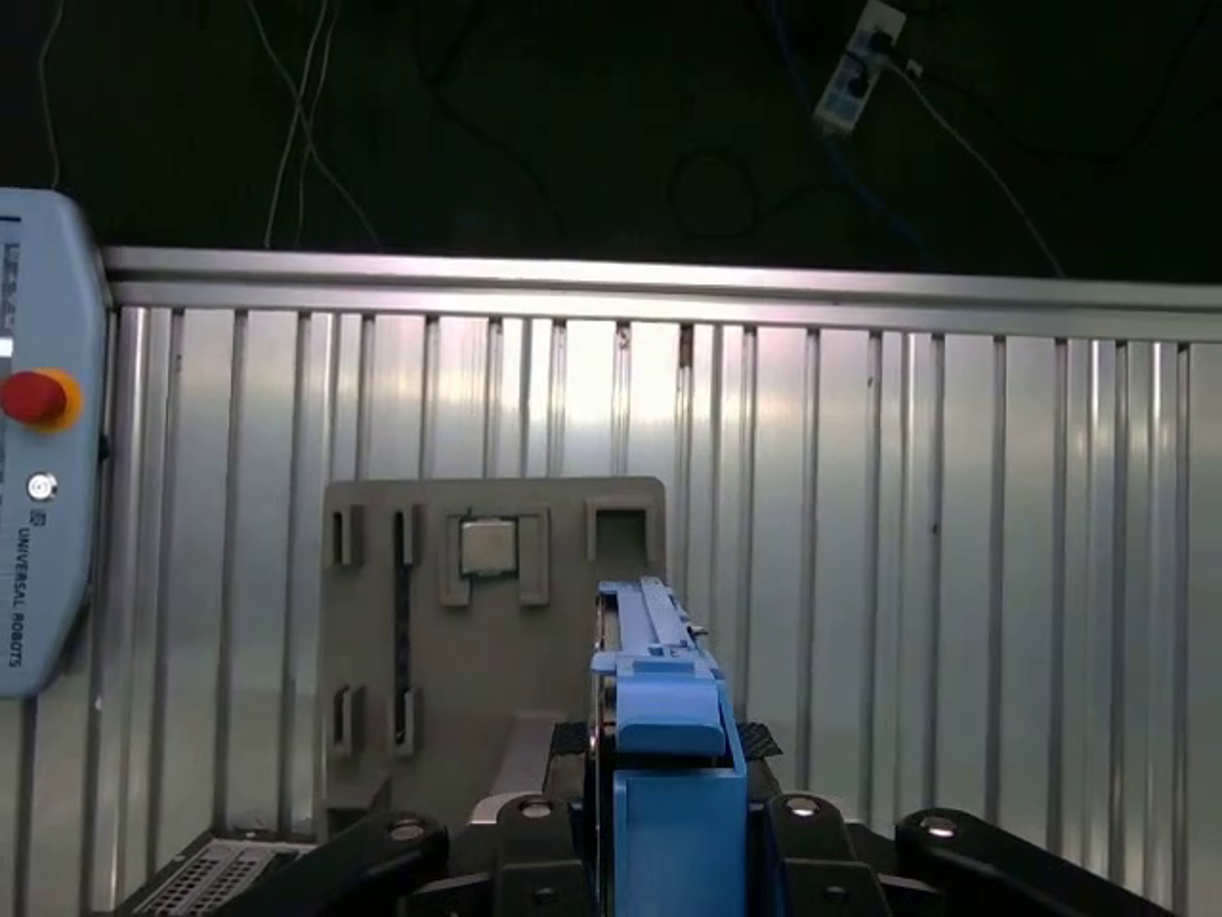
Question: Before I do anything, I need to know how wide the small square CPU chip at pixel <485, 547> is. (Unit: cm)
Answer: Roughly 3.3 cm.

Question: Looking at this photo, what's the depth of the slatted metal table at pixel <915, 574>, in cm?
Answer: Depth: 47.7 cm.

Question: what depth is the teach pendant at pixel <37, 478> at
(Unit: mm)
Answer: Depth: 433 mm.

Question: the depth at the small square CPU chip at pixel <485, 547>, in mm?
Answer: 453 mm, roughly.

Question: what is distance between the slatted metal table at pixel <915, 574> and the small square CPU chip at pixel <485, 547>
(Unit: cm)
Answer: approx 26.9 cm

